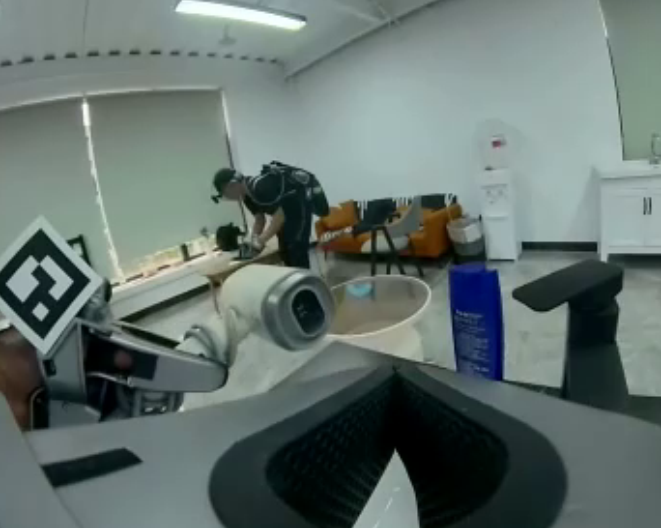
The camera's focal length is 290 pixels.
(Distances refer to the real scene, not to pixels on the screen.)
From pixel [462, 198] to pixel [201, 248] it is 2.91 metres.
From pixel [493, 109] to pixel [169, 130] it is 3.35 metres.
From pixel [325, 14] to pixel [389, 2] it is 0.66 metres.
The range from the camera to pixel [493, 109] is 2.02 metres.
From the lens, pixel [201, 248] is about 3.38 metres away.
